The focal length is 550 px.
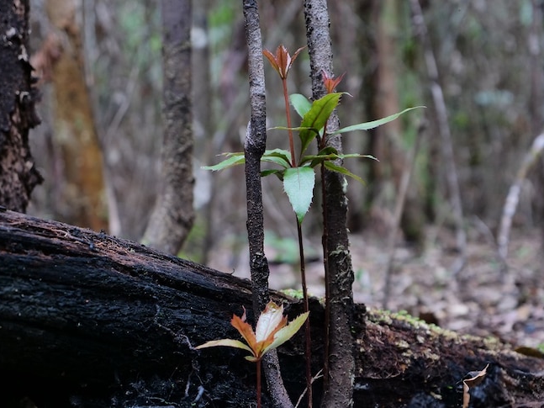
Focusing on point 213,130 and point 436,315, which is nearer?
point 436,315

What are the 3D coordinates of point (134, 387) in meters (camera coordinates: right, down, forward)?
(-0.37, 0.49, 1.48)

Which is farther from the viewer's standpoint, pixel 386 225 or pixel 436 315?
pixel 386 225

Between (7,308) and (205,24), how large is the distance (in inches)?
158

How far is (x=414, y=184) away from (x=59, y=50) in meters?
4.65

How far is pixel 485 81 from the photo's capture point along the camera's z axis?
10581 millimetres

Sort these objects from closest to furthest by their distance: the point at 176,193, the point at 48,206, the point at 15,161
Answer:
the point at 15,161 → the point at 176,193 → the point at 48,206

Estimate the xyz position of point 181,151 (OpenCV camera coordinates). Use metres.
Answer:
(-0.45, -0.26, 2.76)

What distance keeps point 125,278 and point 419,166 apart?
6684mm

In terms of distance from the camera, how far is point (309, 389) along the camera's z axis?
151cm

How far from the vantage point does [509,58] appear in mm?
10191

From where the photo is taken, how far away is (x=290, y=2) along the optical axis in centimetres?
635

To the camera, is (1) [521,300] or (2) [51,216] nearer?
(1) [521,300]

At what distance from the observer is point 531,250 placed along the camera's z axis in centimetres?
622

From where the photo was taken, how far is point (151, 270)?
1521 millimetres

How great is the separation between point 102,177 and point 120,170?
5.25m

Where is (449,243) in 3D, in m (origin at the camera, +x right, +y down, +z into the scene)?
(2.31, 0.51, 7.23)

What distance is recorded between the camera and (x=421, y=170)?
309 inches

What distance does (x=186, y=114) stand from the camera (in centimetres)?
278

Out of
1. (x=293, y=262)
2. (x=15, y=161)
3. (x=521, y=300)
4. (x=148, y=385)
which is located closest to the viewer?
(x=148, y=385)

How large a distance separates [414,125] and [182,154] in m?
5.33

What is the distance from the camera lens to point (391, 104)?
6.95 metres

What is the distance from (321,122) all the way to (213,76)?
28.2 feet
